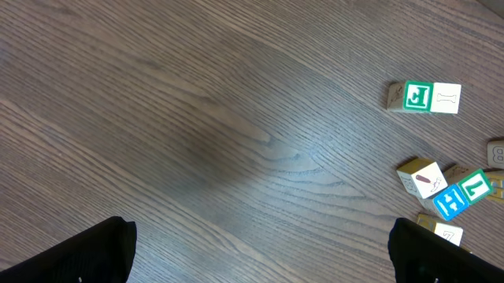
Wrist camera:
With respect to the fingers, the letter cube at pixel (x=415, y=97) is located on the right.
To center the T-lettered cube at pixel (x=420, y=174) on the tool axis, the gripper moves 17.9 cm right and 7.7 cm down.
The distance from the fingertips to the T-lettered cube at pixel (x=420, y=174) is 25.0 cm.
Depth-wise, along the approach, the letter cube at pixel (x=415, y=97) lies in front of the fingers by 18.7 cm.
